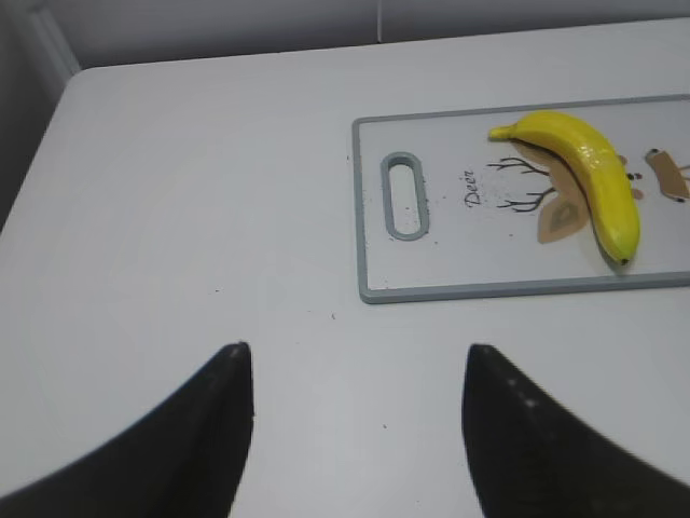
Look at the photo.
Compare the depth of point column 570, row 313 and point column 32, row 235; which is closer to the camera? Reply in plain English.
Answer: Point column 570, row 313 and point column 32, row 235 differ in depth, and the closer of them is point column 570, row 313.
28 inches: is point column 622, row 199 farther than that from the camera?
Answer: Nope.
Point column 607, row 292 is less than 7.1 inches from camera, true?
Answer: Nope.
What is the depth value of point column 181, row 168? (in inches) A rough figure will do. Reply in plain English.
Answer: The camera sees point column 181, row 168 at a depth of 22 inches.
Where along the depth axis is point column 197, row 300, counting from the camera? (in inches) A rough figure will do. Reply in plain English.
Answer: Along the camera's viewing axis, point column 197, row 300 is 18 inches out.
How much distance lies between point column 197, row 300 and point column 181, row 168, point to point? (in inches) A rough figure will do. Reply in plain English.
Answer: A string stretched from point column 197, row 300 to point column 181, row 168 would measure 6 inches.
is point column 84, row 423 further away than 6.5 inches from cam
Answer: Yep.
